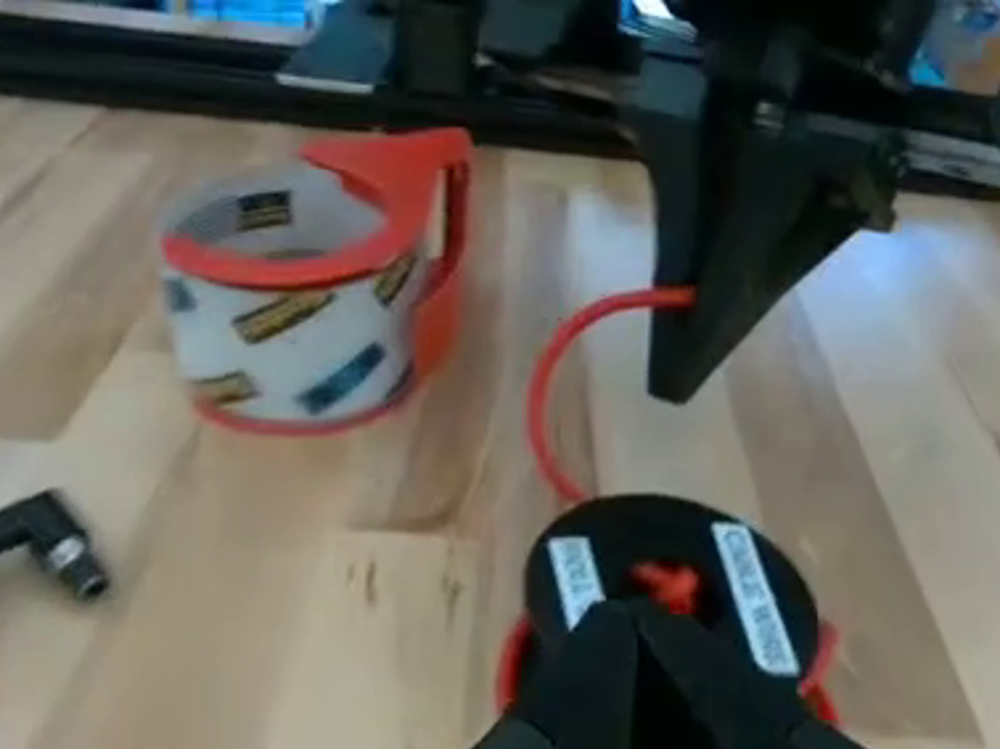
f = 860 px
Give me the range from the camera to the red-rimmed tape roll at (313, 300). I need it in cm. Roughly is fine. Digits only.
24
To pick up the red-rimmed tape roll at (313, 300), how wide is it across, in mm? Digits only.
89
